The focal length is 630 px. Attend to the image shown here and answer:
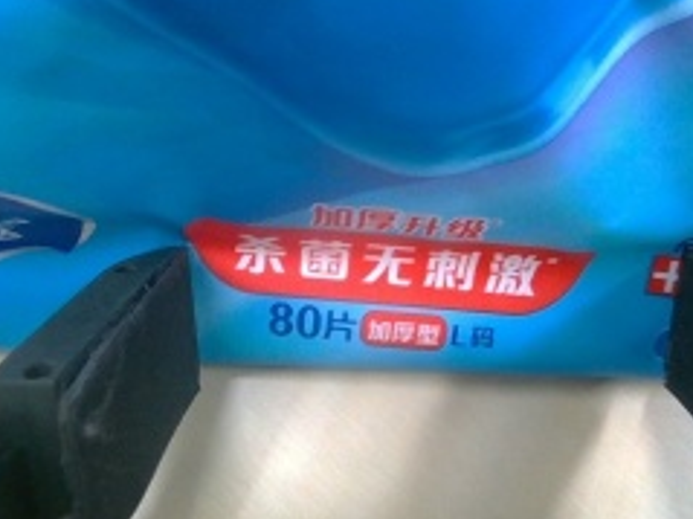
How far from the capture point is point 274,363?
10.1 centimetres

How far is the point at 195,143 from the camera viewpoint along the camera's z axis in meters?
0.082

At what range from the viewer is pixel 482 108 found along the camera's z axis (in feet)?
0.249

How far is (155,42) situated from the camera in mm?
73

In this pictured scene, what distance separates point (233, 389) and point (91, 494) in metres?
0.036

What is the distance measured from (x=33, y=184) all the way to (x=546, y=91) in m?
0.068

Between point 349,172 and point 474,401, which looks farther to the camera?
point 474,401

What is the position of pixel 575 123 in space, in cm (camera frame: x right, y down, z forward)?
(2.9, -1.7, 7.8)

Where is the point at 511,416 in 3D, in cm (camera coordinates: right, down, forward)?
(2.8, 2.7, 10.8)

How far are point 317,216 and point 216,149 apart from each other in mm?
17

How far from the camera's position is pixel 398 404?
10.3cm

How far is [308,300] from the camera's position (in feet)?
0.309

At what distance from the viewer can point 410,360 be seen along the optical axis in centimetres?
9.9

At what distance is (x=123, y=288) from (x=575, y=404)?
0.075 meters

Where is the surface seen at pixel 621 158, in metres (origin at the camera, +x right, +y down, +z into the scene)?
(0.036, -0.013, 0.081)

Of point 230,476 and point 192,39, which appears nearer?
point 192,39

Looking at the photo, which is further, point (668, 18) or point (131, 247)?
point (131, 247)

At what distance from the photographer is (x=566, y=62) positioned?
73mm

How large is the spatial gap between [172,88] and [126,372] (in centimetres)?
3.4

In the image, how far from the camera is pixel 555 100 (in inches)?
2.97
